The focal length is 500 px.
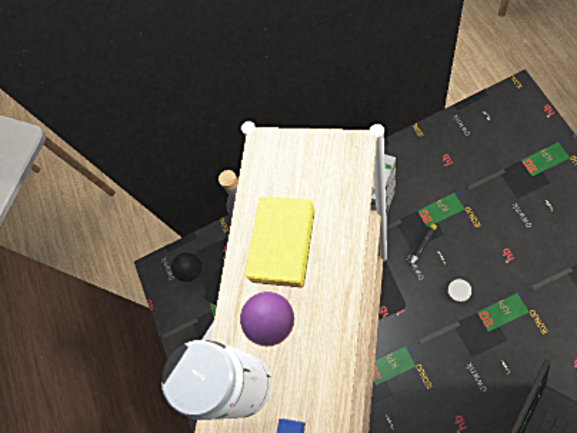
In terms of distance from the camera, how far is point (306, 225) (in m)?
0.545

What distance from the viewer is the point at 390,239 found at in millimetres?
1096

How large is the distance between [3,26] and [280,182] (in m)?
0.634

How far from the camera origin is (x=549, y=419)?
0.898 m

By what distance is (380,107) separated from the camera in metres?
1.622

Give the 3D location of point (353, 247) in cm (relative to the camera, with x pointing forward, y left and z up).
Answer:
(55.4, -7.2, -3.5)

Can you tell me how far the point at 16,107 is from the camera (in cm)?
231.2

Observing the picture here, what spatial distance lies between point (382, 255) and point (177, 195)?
76.7 cm

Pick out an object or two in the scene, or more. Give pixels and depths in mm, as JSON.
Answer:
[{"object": "ball", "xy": [267, 319], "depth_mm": 487}, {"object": "jar", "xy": [214, 382], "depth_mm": 395}, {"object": "sponge", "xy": [280, 242], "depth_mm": 544}]

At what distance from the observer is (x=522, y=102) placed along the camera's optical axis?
1.153 meters

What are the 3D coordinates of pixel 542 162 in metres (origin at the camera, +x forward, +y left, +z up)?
(1.093, -0.553, 0.117)

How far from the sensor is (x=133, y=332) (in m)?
1.323

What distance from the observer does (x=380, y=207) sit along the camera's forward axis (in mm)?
803
